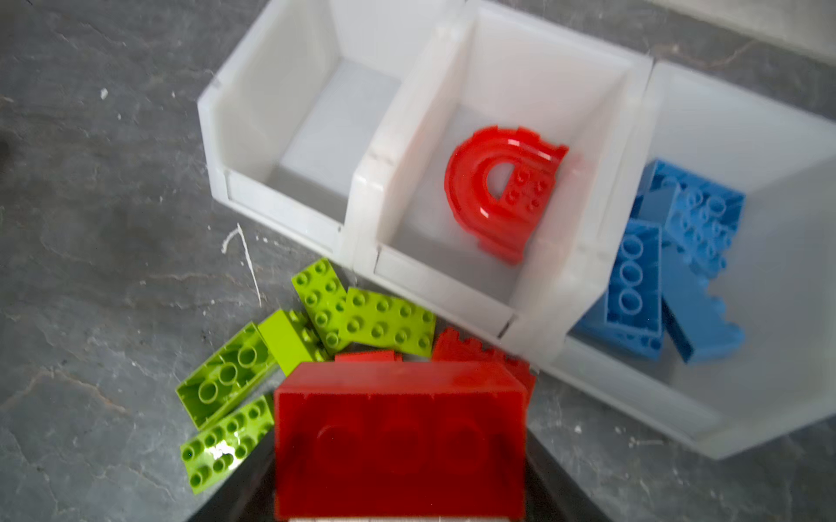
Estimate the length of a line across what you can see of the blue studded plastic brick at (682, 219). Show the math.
True span ~ 6.7 cm
Edge pixels: (656, 189), (725, 267)
Apparent span = sqrt((725 - 656)**2 + (267 - 189)**2) = 104 px
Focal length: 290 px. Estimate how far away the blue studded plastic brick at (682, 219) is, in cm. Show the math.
Distance = focal length * true span / apparent span = 290 * 6.7 / 104 = 18.7 cm
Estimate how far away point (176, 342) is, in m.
0.226
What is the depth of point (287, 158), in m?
0.255
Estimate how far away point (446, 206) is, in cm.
23.8
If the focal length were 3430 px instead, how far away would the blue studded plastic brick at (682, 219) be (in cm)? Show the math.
Distance = focal length * true span / apparent span = 3430 * 6.7 / 104 = 221.0 cm
